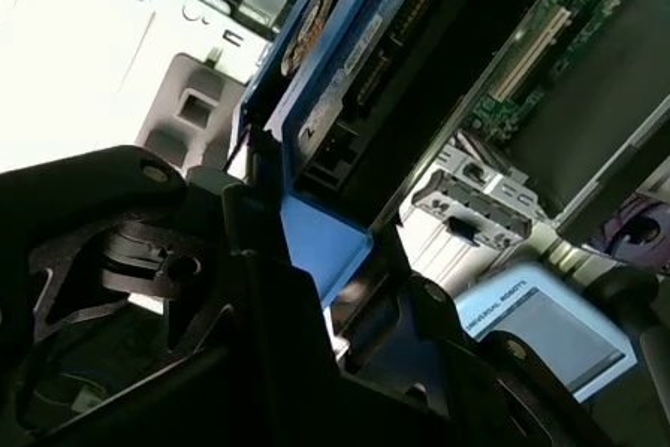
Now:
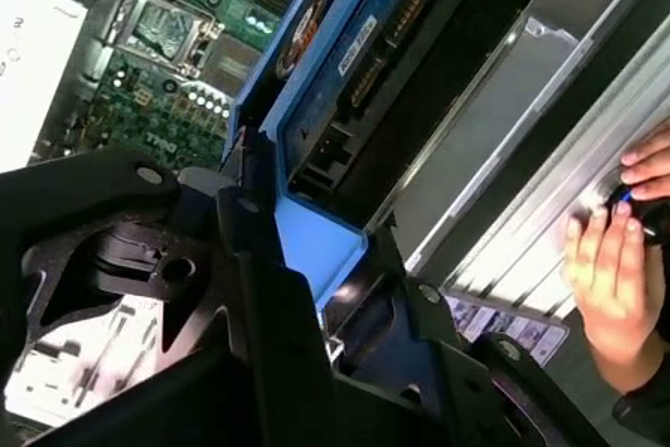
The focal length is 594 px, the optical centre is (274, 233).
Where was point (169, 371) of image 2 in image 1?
on the gripper
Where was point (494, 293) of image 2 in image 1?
[664, 187]
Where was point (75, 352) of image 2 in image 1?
hidden
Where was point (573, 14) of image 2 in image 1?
out of view
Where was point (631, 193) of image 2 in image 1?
out of view
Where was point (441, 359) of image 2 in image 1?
on the gripper
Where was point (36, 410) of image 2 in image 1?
hidden
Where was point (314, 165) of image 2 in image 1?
moved
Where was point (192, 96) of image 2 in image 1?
out of view
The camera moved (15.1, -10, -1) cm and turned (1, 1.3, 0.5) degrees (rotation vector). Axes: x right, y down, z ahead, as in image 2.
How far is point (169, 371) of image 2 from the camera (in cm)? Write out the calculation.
Match in image 1: it moves with the camera, so can't triangulate
Depth ~ 7.9 cm
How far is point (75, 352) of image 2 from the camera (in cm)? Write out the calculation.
Match in image 1: hidden, so can't triangulate
Depth ~ 60.3 cm
